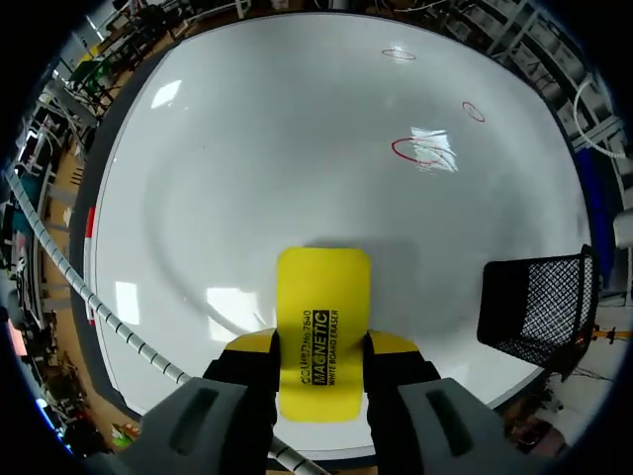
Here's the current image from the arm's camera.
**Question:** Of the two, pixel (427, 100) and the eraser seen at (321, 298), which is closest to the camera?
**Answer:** the eraser seen at (321, 298)

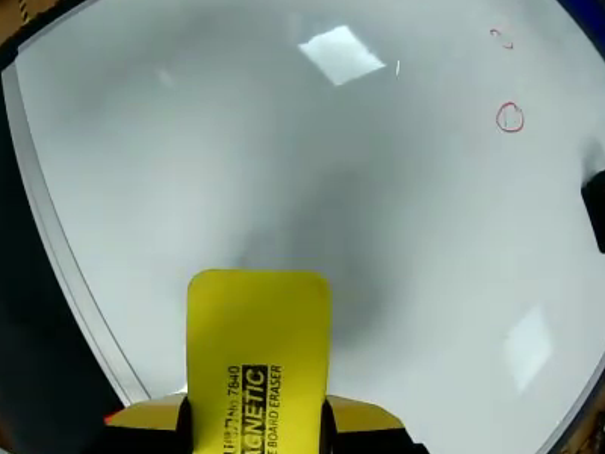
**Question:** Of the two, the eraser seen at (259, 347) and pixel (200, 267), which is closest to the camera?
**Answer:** the eraser seen at (259, 347)

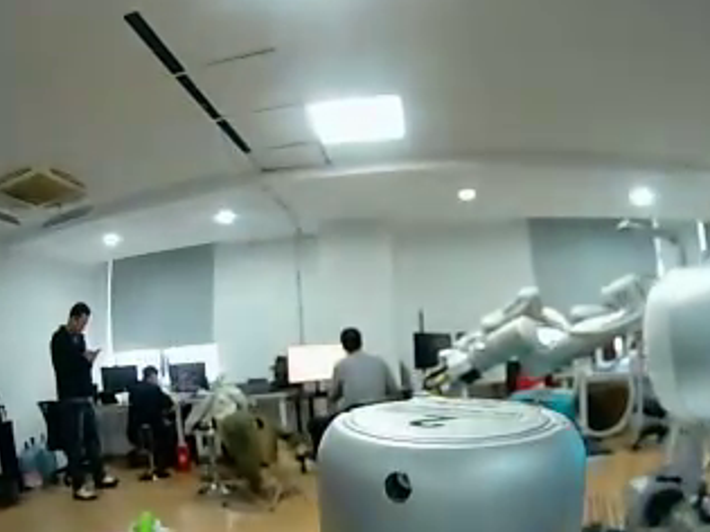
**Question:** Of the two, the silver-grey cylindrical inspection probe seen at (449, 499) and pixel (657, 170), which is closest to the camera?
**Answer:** the silver-grey cylindrical inspection probe seen at (449, 499)

